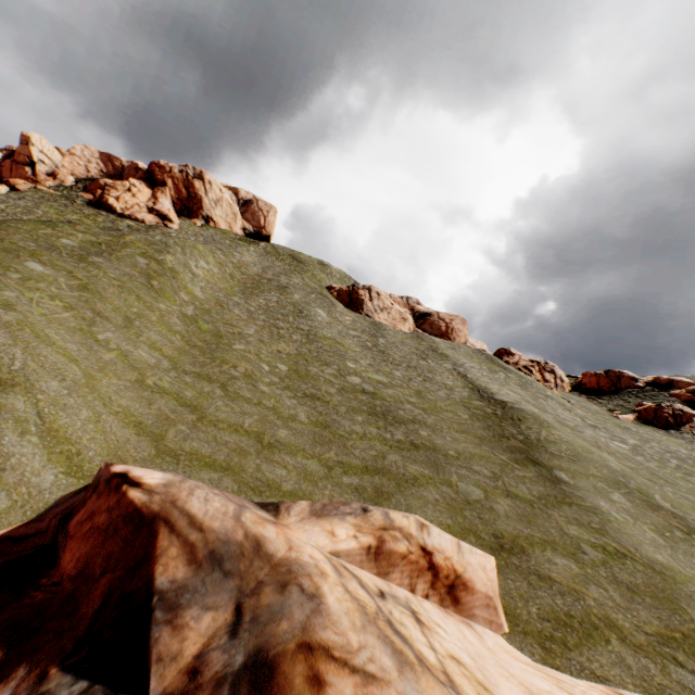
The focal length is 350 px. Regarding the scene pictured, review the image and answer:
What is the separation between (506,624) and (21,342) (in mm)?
17081

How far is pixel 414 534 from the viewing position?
29.1ft

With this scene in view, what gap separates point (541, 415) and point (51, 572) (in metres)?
29.9

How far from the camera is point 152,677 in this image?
4.45 m

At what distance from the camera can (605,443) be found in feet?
94.5

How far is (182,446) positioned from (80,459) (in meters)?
3.44

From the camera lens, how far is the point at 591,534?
13.9 meters

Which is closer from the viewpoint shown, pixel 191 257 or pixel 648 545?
pixel 648 545

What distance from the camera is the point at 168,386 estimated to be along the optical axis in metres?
16.4

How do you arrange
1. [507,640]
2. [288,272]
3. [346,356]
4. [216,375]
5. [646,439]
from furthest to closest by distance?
[288,272], [646,439], [346,356], [216,375], [507,640]

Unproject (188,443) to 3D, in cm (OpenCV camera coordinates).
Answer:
(-606, 366, 1323)

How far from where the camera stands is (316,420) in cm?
1927

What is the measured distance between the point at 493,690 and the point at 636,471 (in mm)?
24607

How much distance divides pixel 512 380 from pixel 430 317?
22160mm

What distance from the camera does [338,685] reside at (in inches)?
169

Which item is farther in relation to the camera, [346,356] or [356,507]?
[346,356]

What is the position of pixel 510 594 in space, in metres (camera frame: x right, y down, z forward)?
(4.91, 7.42, 10.44)

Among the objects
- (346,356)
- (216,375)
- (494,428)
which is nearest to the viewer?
(216,375)

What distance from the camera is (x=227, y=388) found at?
62.4 ft

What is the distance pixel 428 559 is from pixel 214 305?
26785 millimetres

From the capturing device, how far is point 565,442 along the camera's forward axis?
22438 mm

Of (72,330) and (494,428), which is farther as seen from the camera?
(494,428)

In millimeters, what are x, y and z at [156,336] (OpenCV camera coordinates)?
(-11020, -659, 20094)
